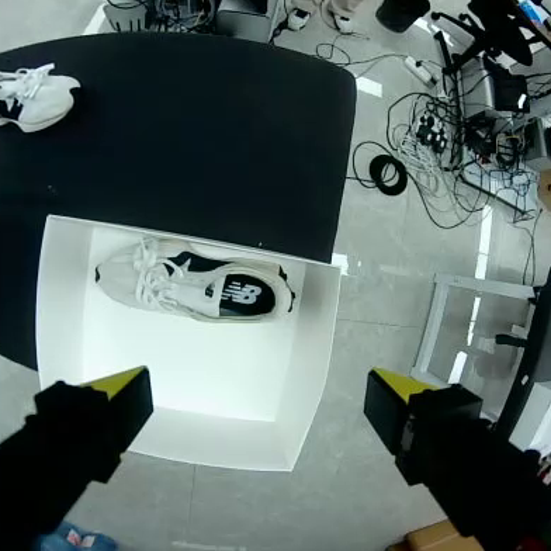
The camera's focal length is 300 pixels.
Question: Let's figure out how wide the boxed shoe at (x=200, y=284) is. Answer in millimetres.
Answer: about 82mm

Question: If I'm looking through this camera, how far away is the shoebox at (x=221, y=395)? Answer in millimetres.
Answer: about 480mm

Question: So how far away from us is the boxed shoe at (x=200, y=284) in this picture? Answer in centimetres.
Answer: about 37.0cm

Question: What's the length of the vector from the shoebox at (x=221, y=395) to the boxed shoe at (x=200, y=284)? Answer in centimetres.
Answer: about 22.8cm

